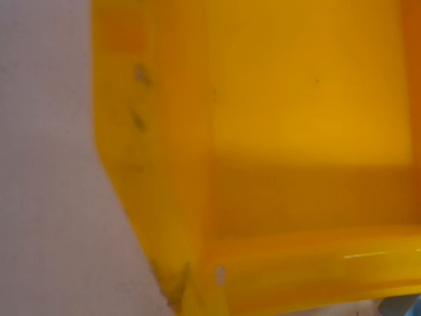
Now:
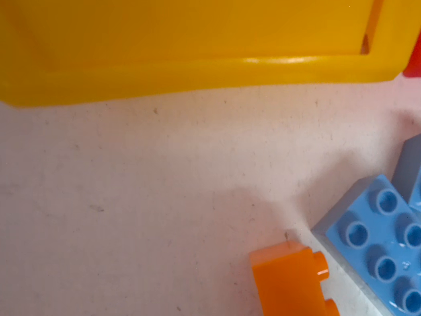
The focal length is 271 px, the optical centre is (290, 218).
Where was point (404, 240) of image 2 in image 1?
out of view
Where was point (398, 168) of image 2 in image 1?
out of view
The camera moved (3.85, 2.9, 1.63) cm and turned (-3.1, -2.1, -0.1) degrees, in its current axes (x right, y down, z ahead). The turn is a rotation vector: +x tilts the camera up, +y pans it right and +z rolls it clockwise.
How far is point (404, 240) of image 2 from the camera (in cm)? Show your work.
In image 1: out of view, so can't triangulate
Depth ≈ 10.0 cm
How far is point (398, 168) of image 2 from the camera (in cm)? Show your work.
In image 1: out of view, so can't triangulate
Depth ≈ 12.2 cm
